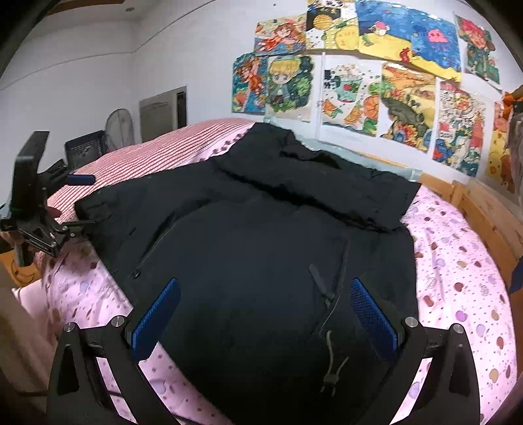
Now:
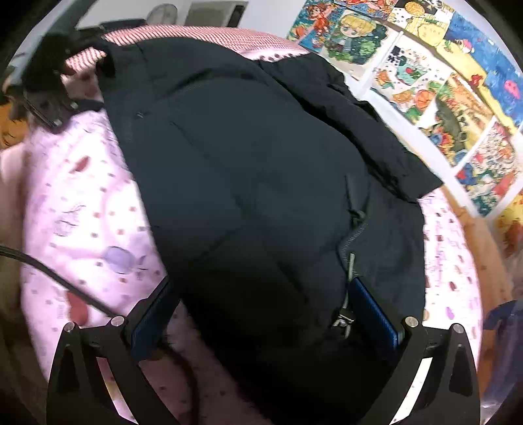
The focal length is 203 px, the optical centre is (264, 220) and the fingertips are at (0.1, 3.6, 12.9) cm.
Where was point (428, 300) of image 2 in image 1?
[432, 318]
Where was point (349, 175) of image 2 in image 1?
[313, 266]
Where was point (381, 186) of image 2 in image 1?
[360, 231]
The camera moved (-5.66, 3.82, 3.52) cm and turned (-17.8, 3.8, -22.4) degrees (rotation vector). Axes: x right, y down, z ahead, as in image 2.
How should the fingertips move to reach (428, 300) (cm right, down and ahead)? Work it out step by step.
Match in image 1: (432, 318)
Lens distortion: too large to triangulate
Depth by eye ≈ 17.6 cm
Right of the camera ≈ 20.6 cm
Down from the camera ≈ 10.1 cm
From the fingertips = (right, down, depth) - fingertips = (20.6, 10.1, 17.6) - (0.1, 3.6, 12.9) = (20.5, 6.5, 4.7) cm
If I closed now, would that point be between the fingertips? no
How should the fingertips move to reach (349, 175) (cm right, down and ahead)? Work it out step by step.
Match in image 1: (313, 266)
Lens distortion: too large to triangulate
Depth by eye ≈ 17.7 cm
Right of the camera ≈ 8.1 cm
Down from the camera ≈ -4.3 cm
From the fingertips = (right, down, depth) - fingertips = (8.1, -4.3, 17.7) - (0.1, 3.6, 12.9) = (8.0, -7.9, 4.8) cm
If I closed now, would that point be between the fingertips? no
